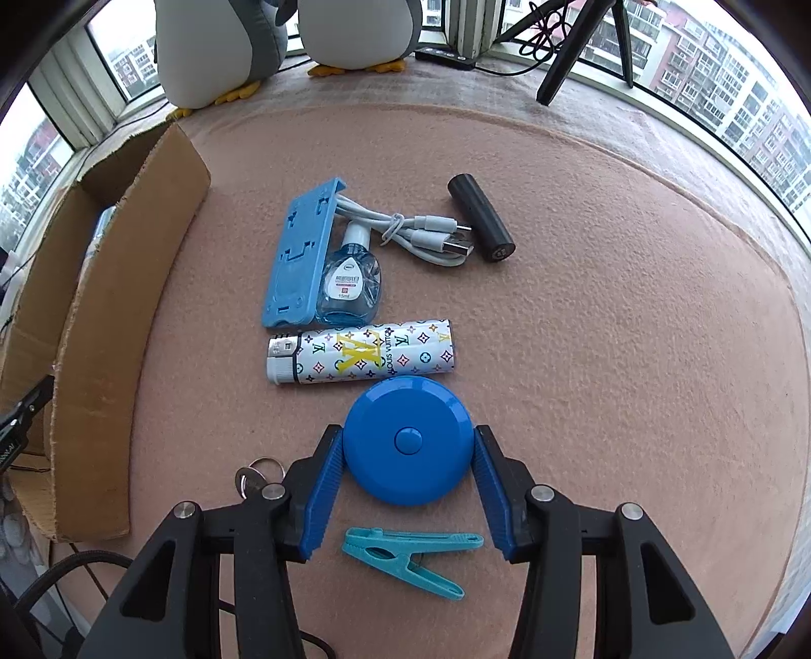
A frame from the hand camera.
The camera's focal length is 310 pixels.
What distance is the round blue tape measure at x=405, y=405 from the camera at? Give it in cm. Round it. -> 11
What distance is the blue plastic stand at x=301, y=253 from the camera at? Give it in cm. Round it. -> 14
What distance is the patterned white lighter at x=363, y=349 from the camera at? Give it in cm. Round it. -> 13
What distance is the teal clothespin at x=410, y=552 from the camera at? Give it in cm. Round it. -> 10
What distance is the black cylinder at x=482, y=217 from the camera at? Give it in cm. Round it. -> 14
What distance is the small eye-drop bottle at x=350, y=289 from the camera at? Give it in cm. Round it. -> 13
